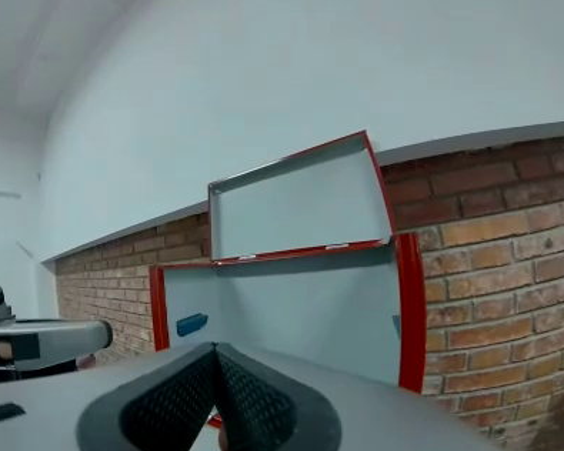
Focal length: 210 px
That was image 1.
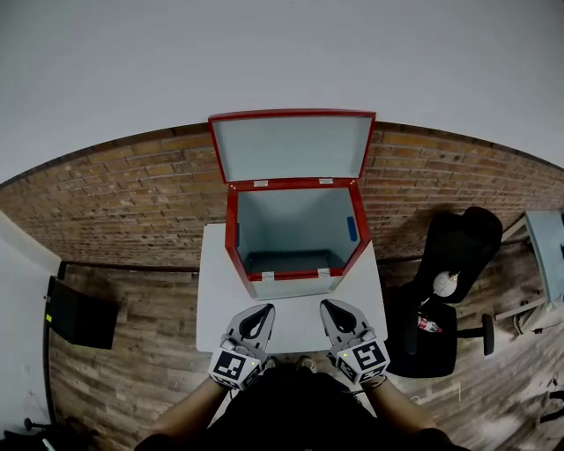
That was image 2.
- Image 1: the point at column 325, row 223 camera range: 412 mm.
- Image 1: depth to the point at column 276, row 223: 447 mm.
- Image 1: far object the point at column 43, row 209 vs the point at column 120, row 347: The point at column 43, row 209.
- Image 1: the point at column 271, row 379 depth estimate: 74 mm.
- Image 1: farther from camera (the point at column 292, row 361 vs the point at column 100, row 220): The point at column 100, row 220.
